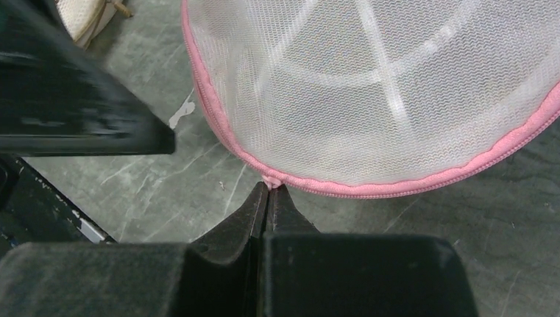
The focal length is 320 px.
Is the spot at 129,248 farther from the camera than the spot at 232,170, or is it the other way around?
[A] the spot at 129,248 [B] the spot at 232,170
B

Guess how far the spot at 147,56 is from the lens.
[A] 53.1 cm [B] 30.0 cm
B

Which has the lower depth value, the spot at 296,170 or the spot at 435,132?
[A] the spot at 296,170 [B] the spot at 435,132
B

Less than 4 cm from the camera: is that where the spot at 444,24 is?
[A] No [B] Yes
A

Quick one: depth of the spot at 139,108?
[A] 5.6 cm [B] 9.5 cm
B

